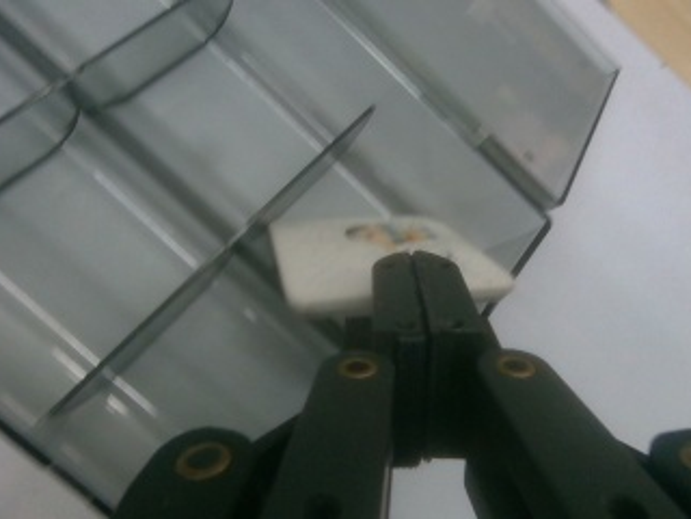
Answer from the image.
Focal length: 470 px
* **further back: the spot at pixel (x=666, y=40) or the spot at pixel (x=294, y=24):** the spot at pixel (x=666, y=40)
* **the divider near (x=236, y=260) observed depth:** 0.15 m
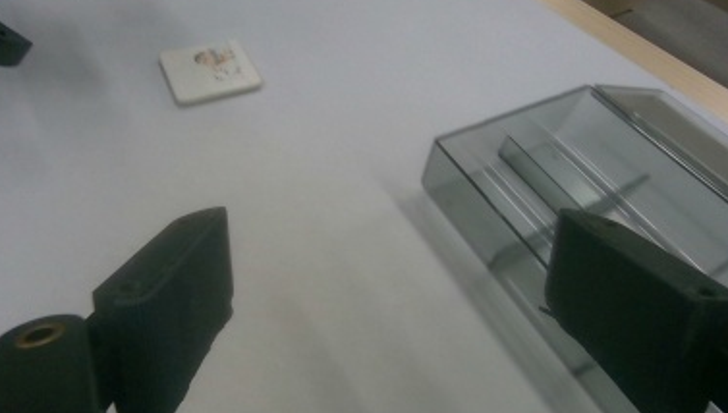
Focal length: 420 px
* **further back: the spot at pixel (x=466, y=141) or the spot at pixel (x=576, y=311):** the spot at pixel (x=466, y=141)
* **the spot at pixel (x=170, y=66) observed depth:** 0.29 m
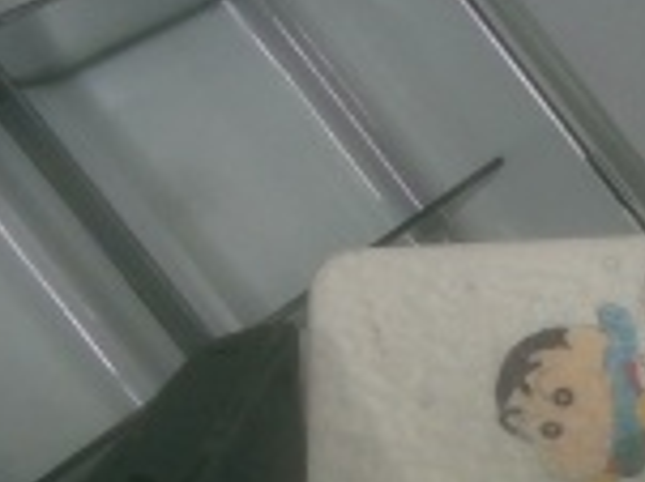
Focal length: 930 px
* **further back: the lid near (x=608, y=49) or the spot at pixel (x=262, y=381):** the lid near (x=608, y=49)
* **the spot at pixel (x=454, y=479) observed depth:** 0.08 m
